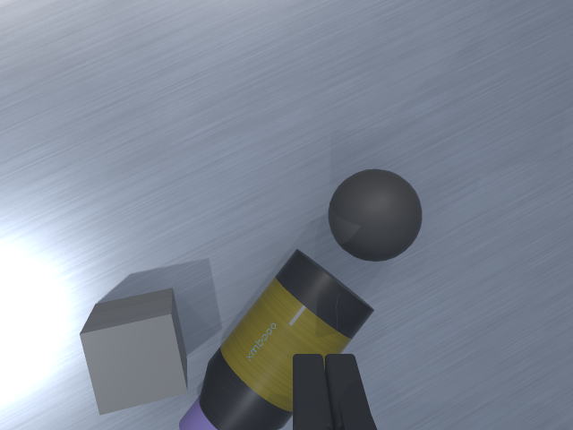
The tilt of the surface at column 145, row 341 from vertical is 90°.
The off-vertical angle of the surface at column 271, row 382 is 81°.
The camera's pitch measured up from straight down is 15°.
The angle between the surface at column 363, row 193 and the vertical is 40°.
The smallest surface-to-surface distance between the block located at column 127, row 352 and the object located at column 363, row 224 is 7.2 centimeters.
